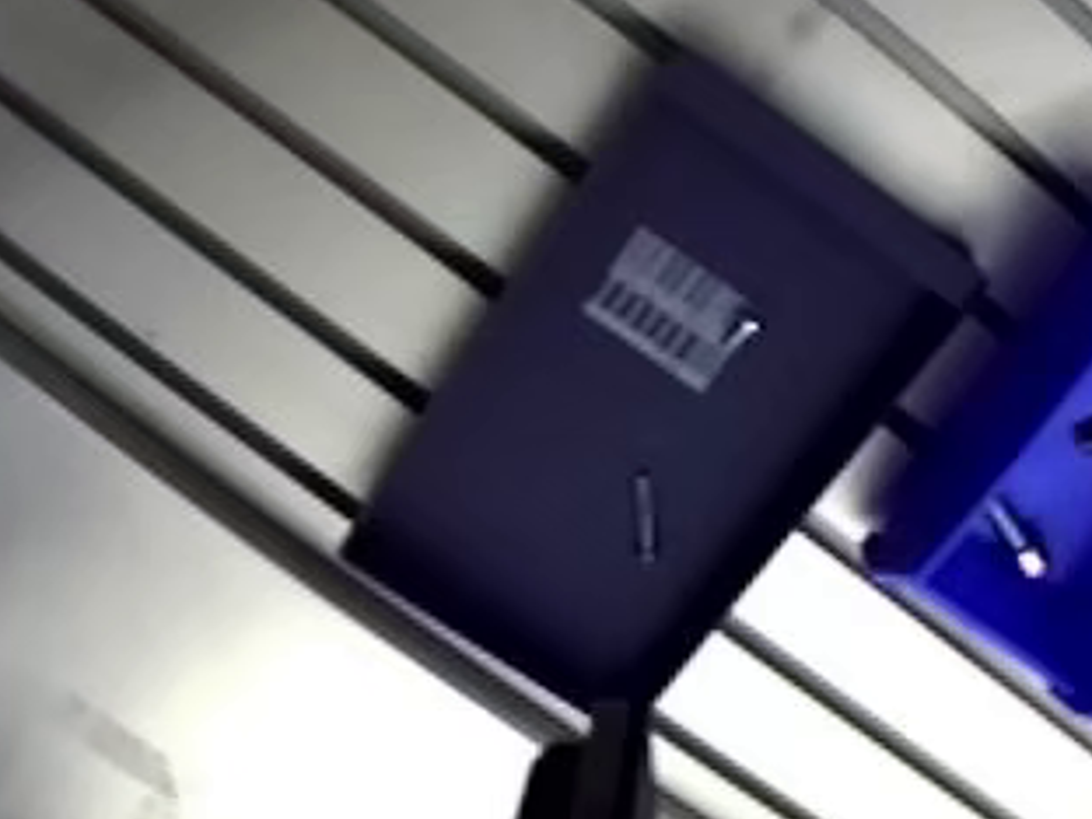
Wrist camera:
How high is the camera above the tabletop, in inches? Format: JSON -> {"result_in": 18.0}
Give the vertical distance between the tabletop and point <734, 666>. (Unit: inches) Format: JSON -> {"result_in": 0.0}
